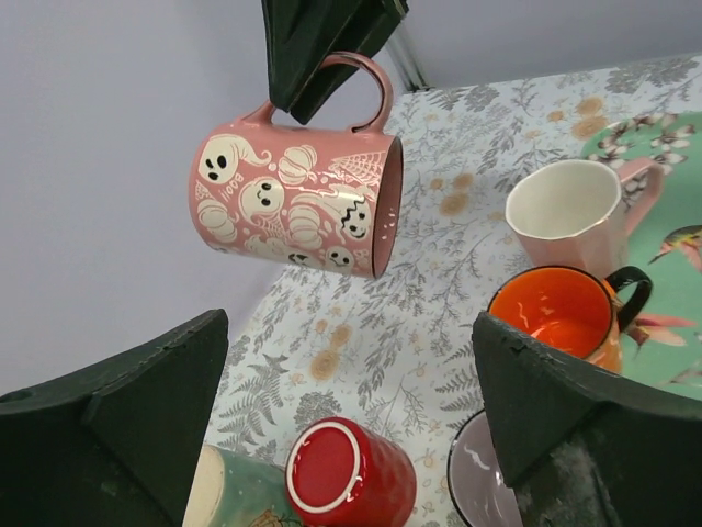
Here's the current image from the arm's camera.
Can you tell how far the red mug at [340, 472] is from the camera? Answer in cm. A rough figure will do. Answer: The camera is 33 cm from the red mug at [340, 472].
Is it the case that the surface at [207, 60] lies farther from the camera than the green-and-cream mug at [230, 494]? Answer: Yep.
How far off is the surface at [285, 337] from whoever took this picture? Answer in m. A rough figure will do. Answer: Depth: 0.58 m.
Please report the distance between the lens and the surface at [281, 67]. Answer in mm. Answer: It's roughly 235 mm from the lens.
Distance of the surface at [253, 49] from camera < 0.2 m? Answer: Nope.
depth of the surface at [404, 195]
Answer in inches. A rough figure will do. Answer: 24 in, roughly.
